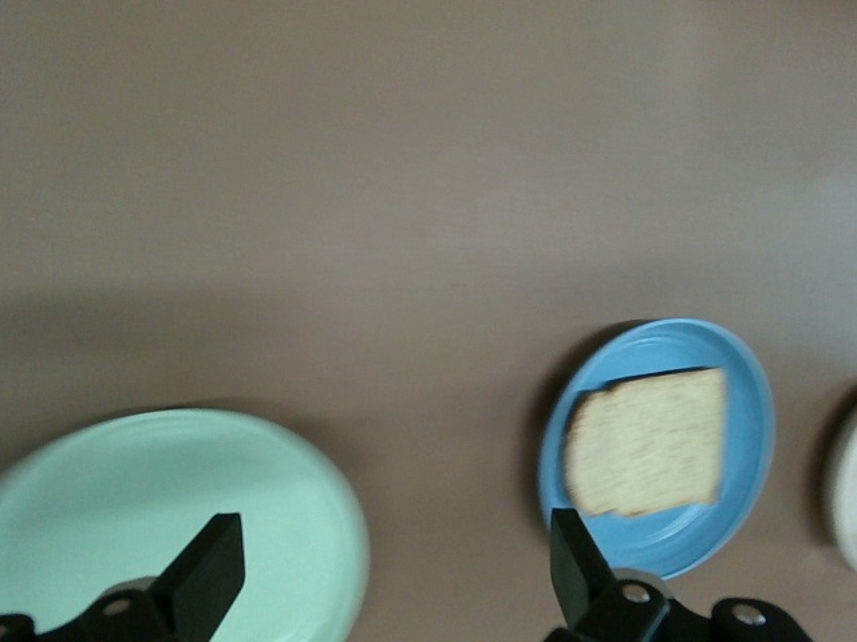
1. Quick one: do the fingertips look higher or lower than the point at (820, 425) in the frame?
lower
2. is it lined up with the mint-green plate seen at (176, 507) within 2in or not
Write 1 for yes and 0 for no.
0
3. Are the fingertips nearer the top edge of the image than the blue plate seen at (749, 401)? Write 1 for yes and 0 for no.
0
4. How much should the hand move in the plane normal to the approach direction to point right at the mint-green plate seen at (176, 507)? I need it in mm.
left: 136mm; down: 52mm
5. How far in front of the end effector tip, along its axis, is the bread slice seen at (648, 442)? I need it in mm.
217mm
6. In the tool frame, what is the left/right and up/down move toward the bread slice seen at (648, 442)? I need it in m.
right: 0.170m; down: 0.042m
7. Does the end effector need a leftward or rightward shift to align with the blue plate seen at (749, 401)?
right
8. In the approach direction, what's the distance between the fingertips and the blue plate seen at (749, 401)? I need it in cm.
23.8cm
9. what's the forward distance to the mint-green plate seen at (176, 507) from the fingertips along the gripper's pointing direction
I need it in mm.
125mm
